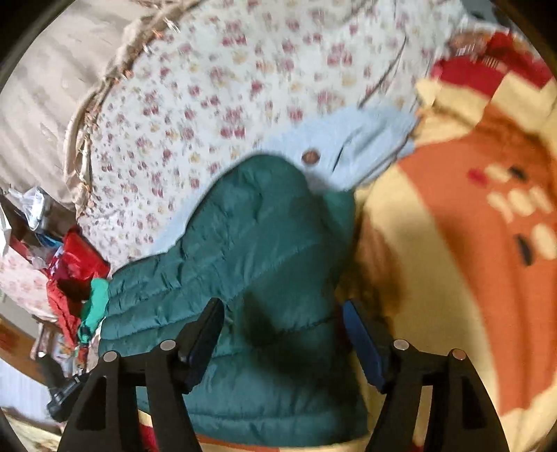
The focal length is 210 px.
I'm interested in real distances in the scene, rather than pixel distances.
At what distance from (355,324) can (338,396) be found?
0.139 feet

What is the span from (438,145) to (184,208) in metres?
0.497

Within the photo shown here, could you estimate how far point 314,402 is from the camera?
9.0 cm

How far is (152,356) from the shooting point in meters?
0.062

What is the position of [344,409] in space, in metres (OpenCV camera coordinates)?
(0.034, 0.087, 0.086)

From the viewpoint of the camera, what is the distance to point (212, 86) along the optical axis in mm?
335

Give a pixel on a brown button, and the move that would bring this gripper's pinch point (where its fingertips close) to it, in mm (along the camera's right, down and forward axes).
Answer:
(311, 157), offset (45, -169, 169)

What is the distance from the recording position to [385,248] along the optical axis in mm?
183

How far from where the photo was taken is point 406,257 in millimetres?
165

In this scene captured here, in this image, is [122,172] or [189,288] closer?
[189,288]

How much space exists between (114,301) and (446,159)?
1.791ft

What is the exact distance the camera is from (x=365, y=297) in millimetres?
166

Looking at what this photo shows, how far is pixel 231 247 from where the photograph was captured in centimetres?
17.6

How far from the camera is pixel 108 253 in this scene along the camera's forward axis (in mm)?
636

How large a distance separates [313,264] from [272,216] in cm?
5.6

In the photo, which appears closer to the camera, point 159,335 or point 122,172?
point 159,335

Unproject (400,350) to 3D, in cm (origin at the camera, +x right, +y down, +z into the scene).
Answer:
(4.6, 4.0, 6.7)

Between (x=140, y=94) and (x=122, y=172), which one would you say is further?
(x=122, y=172)
